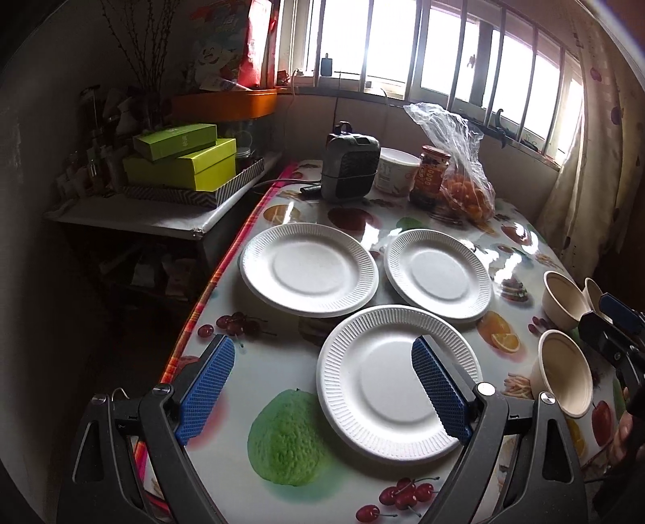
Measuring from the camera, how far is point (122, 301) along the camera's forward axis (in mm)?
755

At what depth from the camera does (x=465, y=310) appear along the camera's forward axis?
281 mm

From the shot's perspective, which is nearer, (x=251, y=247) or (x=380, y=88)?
(x=251, y=247)

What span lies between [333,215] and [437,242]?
188 millimetres

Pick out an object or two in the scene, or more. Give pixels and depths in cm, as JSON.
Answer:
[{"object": "fruit-printed glossy tablecloth", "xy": [258, 371], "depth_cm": 21.9}]

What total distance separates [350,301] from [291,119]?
650 millimetres

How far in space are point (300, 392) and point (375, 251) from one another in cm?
23.8

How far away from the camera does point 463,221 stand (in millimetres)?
491

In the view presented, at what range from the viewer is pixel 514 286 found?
13.33 inches

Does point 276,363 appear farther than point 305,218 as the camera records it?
No

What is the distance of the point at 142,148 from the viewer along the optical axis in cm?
37.6

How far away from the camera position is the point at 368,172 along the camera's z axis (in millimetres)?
445

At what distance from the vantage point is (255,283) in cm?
27.2

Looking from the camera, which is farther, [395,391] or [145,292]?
[145,292]

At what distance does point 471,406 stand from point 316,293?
239mm

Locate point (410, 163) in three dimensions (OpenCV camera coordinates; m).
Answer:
(0.197, -0.233, 0.479)

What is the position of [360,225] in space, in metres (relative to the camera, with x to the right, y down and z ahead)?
(0.068, -0.079, 0.422)

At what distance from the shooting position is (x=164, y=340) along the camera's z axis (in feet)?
2.70
